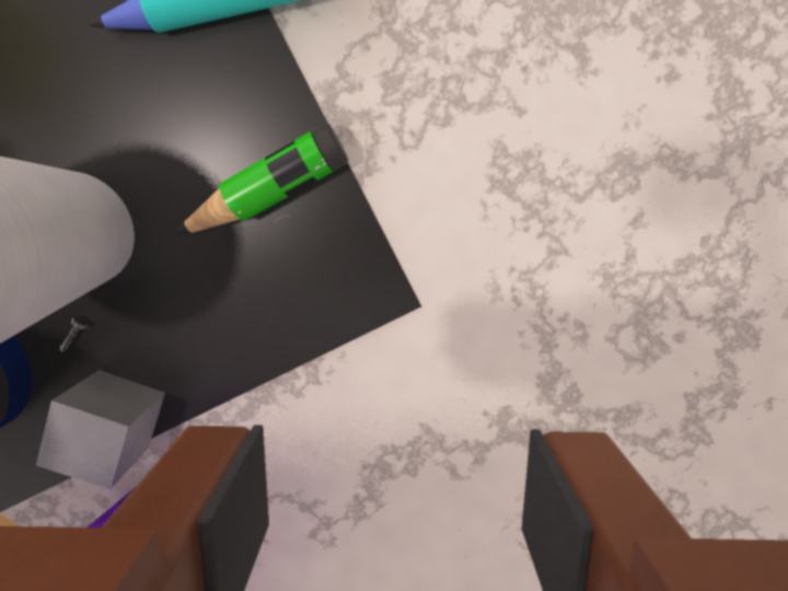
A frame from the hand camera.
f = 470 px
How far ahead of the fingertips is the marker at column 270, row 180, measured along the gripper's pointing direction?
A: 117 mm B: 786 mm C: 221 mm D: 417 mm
A
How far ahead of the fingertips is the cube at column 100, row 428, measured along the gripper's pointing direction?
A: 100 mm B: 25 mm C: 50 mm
A
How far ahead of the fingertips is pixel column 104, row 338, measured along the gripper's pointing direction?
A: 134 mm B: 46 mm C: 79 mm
A
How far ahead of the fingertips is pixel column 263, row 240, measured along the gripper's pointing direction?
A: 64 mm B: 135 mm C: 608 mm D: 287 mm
B
